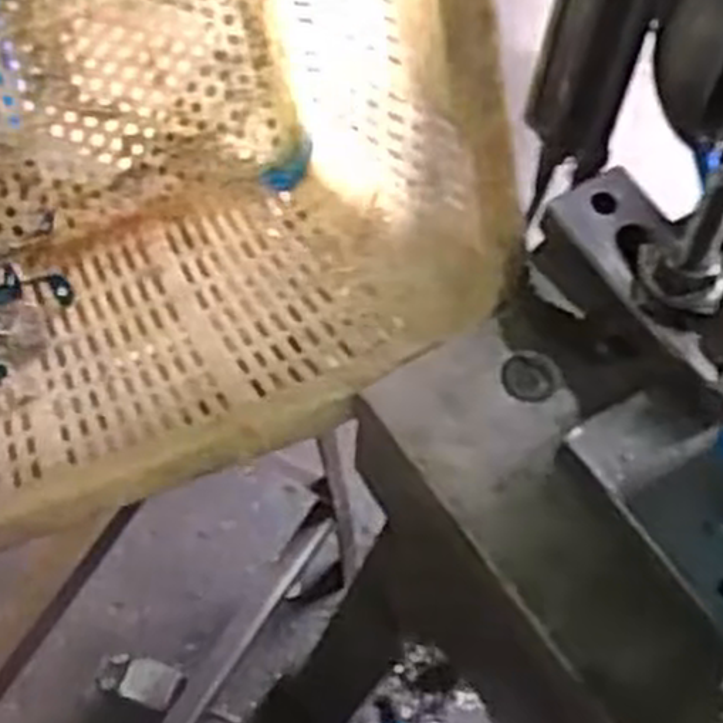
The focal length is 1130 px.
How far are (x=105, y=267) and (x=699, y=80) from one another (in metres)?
0.412

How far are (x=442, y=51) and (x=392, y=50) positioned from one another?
0.253 feet

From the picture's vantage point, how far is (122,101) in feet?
2.593

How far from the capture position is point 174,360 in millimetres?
717

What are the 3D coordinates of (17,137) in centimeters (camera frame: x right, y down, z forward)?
(-23.8, -15.5, 77.4)

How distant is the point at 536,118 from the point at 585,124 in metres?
0.032

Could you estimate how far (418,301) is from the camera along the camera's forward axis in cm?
68.3

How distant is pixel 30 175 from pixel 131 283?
0.102 meters

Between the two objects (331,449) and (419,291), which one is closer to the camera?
(419,291)

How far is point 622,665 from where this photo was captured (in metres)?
0.510

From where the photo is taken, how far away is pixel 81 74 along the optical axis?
0.776 meters

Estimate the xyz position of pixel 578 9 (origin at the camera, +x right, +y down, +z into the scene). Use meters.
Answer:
(0.128, -0.209, 0.696)

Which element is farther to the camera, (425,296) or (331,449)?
(331,449)

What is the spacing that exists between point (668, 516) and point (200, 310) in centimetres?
35.9

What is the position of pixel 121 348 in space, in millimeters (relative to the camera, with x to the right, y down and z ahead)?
(-161, -8, 750)

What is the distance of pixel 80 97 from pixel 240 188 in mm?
132

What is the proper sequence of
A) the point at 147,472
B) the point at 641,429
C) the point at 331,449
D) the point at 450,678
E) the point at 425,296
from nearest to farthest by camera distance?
1. the point at 641,429
2. the point at 147,472
3. the point at 425,296
4. the point at 331,449
5. the point at 450,678

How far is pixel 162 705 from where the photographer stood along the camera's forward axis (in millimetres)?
1115

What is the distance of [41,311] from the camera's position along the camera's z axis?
0.770 metres

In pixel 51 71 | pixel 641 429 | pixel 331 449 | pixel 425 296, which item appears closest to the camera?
pixel 641 429

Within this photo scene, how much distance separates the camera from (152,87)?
0.798 metres

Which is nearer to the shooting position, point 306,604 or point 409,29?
point 409,29

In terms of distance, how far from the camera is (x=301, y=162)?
84.2 cm
